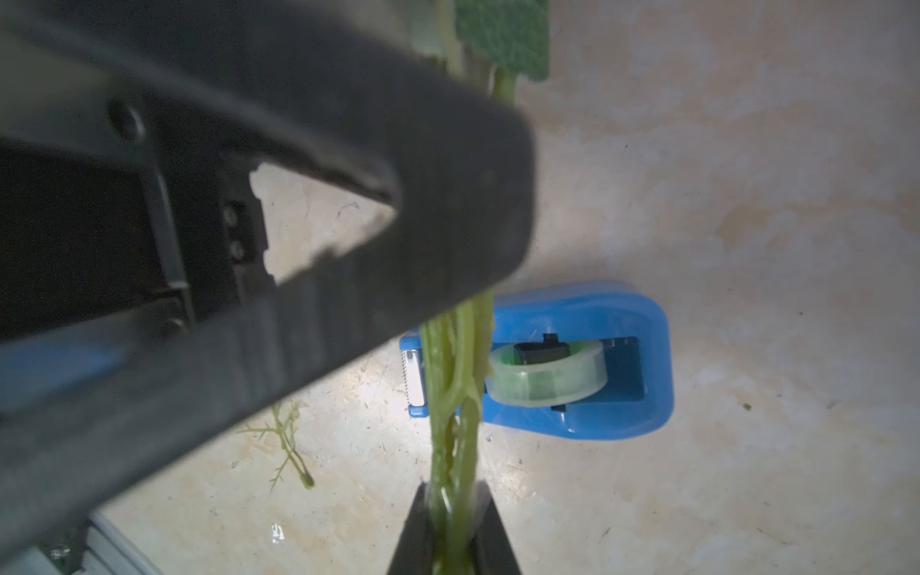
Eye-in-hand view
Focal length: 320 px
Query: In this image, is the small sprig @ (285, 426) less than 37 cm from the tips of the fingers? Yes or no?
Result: Yes
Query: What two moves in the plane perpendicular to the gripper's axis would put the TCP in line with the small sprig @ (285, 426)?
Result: Left by 12.5 cm, down by 9.6 cm
